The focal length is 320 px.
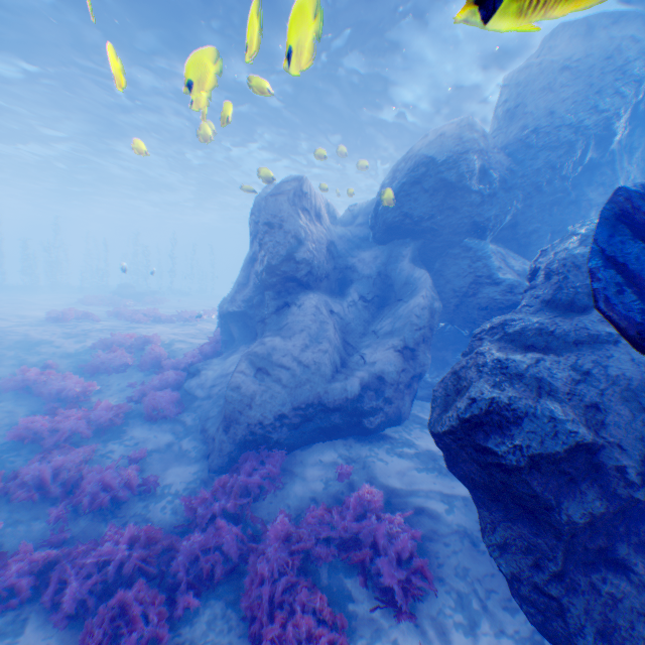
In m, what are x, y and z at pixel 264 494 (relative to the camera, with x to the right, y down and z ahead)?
(-1.30, 3.84, 7.21)

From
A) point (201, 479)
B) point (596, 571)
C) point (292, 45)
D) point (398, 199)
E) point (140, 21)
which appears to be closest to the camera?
point (292, 45)

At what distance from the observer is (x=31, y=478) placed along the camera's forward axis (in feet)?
22.6

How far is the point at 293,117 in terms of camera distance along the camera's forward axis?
63.2 feet

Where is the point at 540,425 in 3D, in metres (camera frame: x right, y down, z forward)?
(2.70, 1.28, 3.99)

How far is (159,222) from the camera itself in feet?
210

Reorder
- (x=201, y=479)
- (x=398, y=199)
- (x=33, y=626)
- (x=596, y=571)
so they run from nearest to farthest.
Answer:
(x=596, y=571) → (x=33, y=626) → (x=201, y=479) → (x=398, y=199)

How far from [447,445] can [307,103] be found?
19.1 meters

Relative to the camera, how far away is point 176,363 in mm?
12102

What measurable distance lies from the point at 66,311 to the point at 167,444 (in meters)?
14.0

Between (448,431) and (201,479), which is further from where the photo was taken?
(201,479)

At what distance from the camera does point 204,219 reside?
5712cm

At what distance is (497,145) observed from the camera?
11.2 metres

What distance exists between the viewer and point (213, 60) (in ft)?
11.2

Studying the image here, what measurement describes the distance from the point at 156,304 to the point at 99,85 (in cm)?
1604

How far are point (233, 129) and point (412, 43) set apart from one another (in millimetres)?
12873

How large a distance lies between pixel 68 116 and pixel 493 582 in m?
30.6

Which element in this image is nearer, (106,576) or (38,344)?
(106,576)

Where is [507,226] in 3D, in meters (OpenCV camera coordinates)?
(6.29, -3.27, 10.97)

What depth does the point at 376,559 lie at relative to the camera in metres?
5.53

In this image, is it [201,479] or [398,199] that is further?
[398,199]

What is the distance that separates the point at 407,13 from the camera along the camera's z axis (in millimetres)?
11430

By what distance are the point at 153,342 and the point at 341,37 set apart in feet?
48.1
